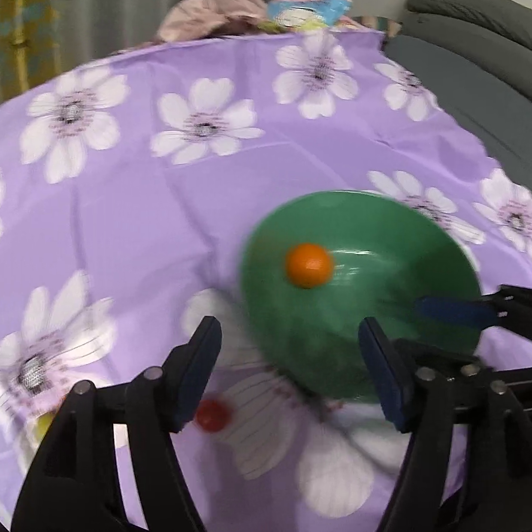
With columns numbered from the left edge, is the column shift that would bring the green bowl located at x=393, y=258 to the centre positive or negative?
negative
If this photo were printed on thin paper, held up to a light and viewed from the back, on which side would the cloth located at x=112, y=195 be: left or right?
right
